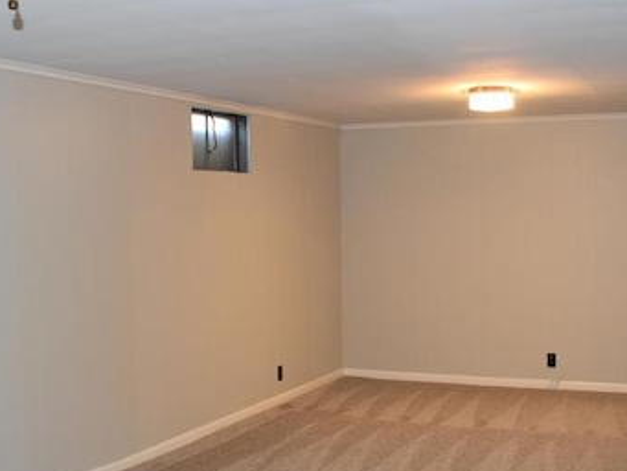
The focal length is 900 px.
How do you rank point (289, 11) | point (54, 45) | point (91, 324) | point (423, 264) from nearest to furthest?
point (289, 11) → point (54, 45) → point (91, 324) → point (423, 264)

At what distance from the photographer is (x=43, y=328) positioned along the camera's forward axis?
15.2 feet

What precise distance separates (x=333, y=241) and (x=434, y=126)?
1.32 meters

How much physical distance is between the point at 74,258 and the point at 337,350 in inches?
141

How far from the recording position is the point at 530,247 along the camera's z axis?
7.48 metres

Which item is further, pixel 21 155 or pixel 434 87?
pixel 434 87

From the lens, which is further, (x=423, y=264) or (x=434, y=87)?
(x=423, y=264)

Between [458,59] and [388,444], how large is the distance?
99.1 inches

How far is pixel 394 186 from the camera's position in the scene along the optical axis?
7.90m

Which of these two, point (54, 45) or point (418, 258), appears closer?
point (54, 45)

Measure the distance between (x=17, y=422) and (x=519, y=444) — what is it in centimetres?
306

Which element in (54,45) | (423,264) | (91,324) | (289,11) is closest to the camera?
(289,11)

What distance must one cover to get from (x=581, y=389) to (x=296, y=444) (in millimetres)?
2812

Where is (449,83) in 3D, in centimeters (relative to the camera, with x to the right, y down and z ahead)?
(80, -89, 537)

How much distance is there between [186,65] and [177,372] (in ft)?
6.74

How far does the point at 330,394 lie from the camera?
7221 mm

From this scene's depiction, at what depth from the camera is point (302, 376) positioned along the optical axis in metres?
7.30

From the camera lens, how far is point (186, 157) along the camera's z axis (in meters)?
5.81

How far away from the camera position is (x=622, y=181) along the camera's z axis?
722 centimetres

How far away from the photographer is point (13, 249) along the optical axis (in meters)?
4.48

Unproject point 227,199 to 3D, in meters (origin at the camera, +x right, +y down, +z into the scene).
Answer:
(-0.60, -0.25, 6.26)

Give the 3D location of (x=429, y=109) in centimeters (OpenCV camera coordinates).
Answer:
(86, -94, 680)

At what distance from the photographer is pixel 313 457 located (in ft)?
17.8
